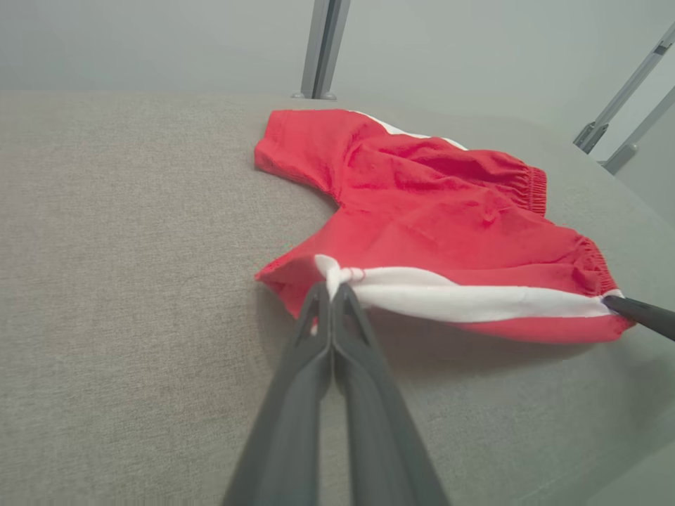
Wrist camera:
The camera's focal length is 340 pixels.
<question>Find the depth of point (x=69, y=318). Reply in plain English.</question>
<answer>The camera depth at point (x=69, y=318) is 0.201 metres.</answer>
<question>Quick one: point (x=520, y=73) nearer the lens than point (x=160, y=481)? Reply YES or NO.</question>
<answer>NO.</answer>
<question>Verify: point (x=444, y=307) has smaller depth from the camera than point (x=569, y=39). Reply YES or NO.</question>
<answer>YES.</answer>
